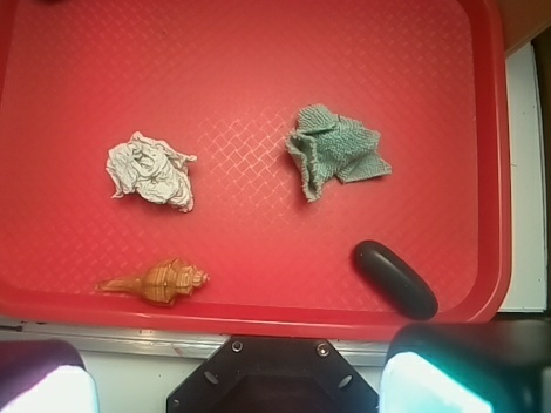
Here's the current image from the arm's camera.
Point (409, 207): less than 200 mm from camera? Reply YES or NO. NO.
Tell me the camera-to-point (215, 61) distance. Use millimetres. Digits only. 311
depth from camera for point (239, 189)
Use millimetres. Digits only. 300
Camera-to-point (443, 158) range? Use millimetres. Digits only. 322
